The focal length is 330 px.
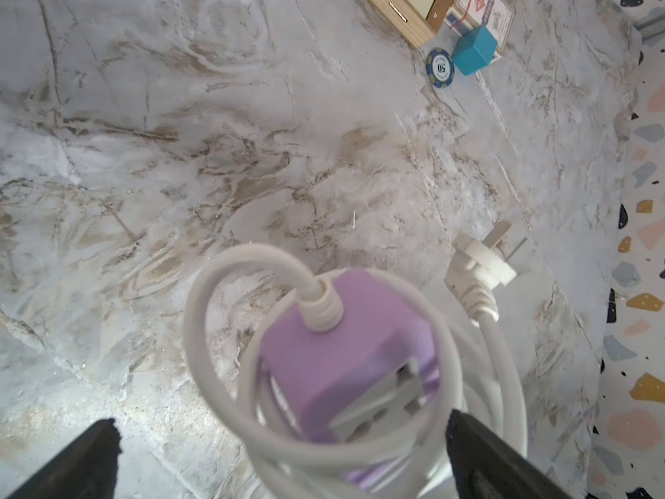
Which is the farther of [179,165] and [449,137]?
[449,137]

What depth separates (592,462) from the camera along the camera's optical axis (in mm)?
617

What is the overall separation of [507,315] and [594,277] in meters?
0.203

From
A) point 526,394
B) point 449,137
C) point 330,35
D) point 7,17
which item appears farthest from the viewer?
point 526,394

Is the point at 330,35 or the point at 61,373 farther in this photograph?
the point at 330,35

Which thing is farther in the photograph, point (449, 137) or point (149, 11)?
point (449, 137)

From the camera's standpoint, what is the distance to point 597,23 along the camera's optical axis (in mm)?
551

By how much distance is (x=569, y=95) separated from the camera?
0.522m

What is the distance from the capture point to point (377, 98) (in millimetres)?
351

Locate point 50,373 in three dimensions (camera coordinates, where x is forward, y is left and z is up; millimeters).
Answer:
(210, 202, -83)

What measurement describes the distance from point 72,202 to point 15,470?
179 mm

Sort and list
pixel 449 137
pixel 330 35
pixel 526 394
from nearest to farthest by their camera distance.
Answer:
1. pixel 330 35
2. pixel 449 137
3. pixel 526 394

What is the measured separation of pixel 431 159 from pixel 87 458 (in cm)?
38.7

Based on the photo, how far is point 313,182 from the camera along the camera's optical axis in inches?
12.39

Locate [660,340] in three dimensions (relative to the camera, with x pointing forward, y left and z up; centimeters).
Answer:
(58.0, -48.6, -12.7)

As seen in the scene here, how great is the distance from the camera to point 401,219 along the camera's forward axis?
37.1cm

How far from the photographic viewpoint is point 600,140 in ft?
1.854

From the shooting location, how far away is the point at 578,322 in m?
0.548

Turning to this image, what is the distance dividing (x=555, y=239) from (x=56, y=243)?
1.920 feet

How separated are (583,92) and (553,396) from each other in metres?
0.411

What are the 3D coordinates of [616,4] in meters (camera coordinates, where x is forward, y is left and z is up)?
(0.578, -0.428, 0.355)

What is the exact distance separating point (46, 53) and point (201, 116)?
110 mm

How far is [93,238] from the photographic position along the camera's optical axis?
22.2 cm
